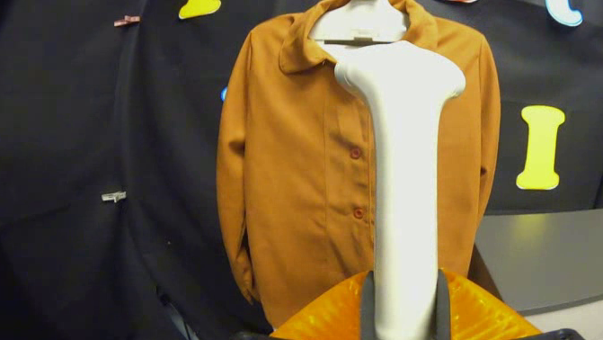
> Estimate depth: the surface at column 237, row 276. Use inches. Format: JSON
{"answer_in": 21}
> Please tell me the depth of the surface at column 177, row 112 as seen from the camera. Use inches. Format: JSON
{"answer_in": 36}
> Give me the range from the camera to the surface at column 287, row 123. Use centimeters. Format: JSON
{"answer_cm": 43}
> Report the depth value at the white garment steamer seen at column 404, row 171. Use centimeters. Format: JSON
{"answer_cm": 12}
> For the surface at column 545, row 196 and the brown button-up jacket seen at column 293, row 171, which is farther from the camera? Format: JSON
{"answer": "surface at column 545, row 196"}
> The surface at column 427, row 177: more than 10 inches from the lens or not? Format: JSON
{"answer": false}
